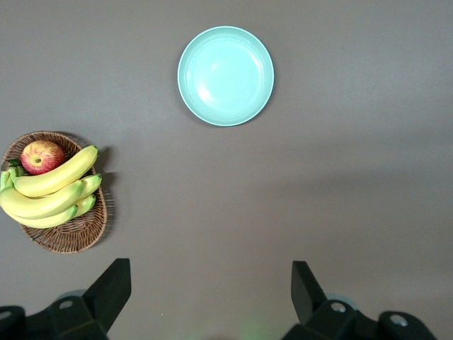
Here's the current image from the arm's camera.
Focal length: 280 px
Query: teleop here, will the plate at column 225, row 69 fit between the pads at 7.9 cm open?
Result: no
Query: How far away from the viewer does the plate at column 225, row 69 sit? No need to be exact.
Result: 58 cm
